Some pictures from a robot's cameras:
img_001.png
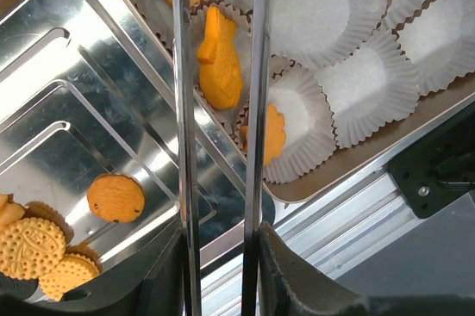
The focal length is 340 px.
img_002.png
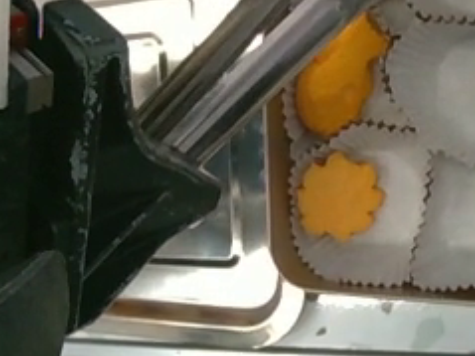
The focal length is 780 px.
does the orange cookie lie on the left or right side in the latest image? right
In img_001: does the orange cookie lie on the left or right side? left
